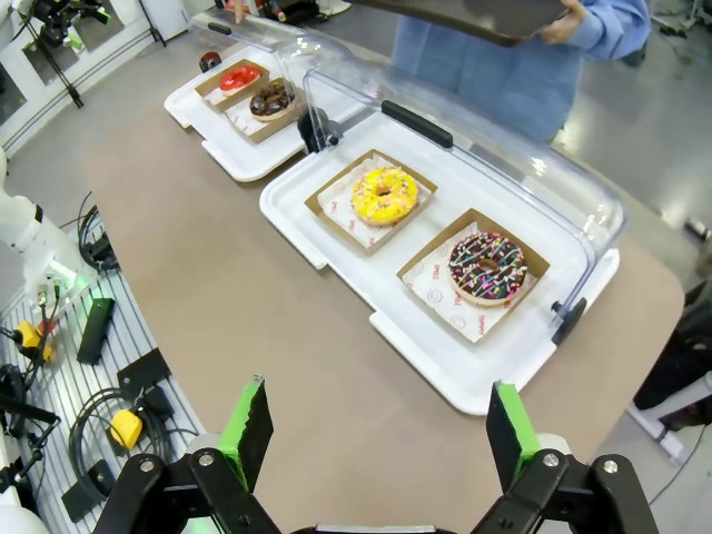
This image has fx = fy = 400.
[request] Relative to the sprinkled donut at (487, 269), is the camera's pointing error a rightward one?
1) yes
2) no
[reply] 2
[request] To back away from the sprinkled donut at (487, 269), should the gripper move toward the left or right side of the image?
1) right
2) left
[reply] 2
